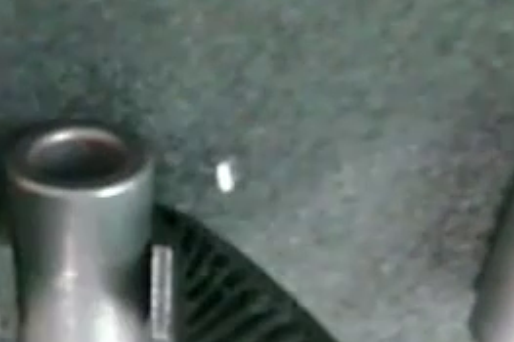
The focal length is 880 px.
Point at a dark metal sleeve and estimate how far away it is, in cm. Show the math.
Location: (75, 266)
Edge pixels: (15, 265), (148, 271)
Apparent size = √((148 − 15)² + (271 − 265)²) = 133 px
True size ≈ 1.7 cm
Depth = focal length × true size / apparent size = 880 × 1.7 / 133 = 11.2 cm
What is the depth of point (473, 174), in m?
0.12
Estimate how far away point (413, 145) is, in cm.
11.7
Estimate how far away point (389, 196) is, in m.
0.12
